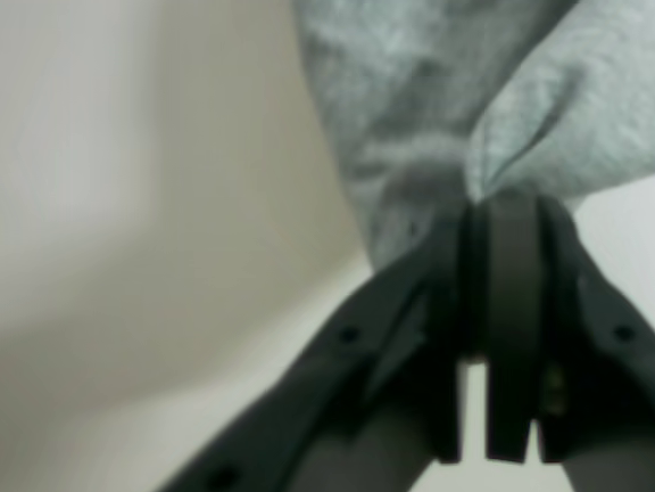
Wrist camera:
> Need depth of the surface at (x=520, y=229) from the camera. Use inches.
The camera is 3.8 in from the surface at (x=520, y=229).
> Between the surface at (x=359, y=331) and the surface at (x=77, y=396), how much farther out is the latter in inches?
That's about 5.6 in.
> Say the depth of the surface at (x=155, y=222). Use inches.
Around 8.9 in.
